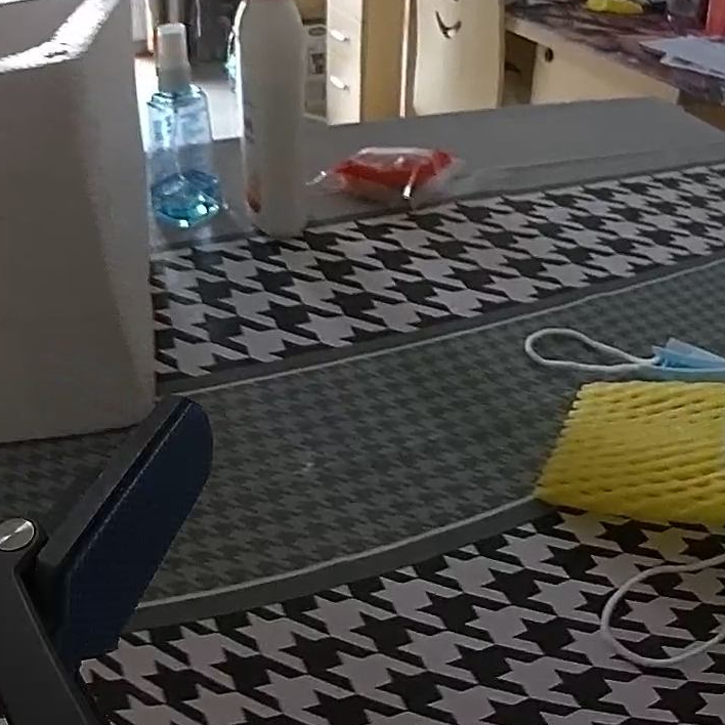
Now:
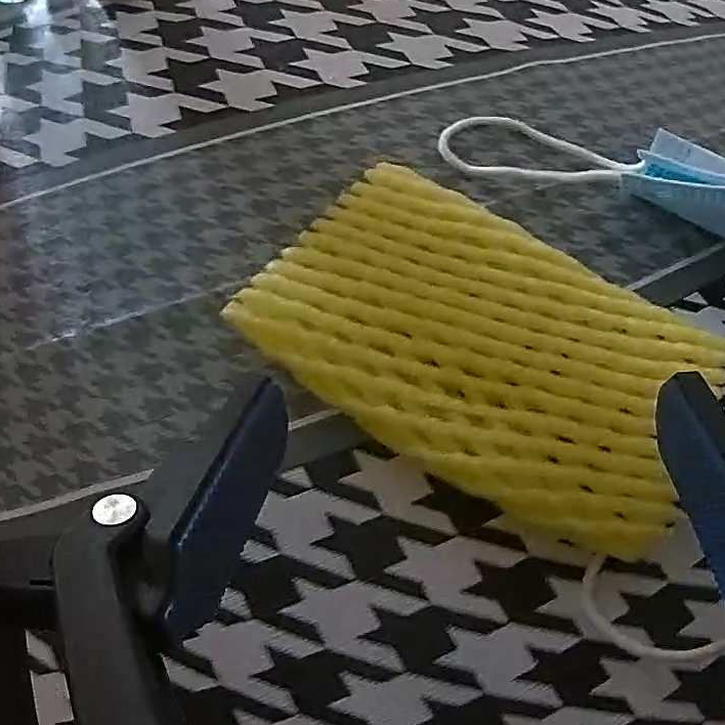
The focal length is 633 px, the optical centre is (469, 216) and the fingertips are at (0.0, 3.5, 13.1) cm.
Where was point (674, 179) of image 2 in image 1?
[677, 368]
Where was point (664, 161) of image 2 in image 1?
[673, 355]
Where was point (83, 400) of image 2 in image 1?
[319, 510]
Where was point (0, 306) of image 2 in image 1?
[240, 452]
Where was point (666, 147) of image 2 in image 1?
[675, 348]
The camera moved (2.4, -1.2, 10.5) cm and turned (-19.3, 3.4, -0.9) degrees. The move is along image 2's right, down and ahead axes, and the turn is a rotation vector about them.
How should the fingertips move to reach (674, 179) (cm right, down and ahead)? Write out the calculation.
Match in image 1: (677, 368)
Lens distortion: too large to triangulate
Depth by eye ≈ 18.4 cm
Right of the camera ≈ 6.2 cm
Down from the camera ≈ -1.1 cm
Offset = (right, down, depth) − fingertips = (6.2, -1.1, 18.4) − (0.0, 3.5, 13.1) = (6.2, -4.6, 5.3) cm
If I closed now, would that point be between the fingertips? no
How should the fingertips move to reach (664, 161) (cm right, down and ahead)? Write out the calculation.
Match in image 1: (673, 355)
Lens distortion: too large to triangulate
Depth by eye ≈ 18.7 cm
Right of the camera ≈ 6.0 cm
Down from the camera ≈ -1.7 cm
Offset = (right, down, depth) − fingertips = (6.0, -1.7, 18.7) − (0.0, 3.5, 13.1) = (6.0, -5.2, 5.6) cm
If I closed now, would that point be between the fingertips? no
